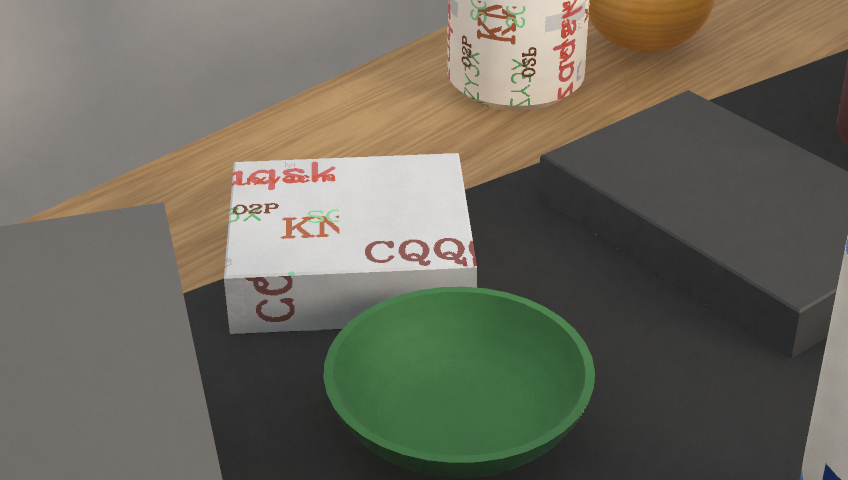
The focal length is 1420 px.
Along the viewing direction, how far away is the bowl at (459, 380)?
48.0 centimeters

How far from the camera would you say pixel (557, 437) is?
42.9 centimeters

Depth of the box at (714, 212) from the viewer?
53.1 centimeters

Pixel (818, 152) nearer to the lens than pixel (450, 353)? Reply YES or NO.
NO

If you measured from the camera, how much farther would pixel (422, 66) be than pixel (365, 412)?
21.5 centimeters

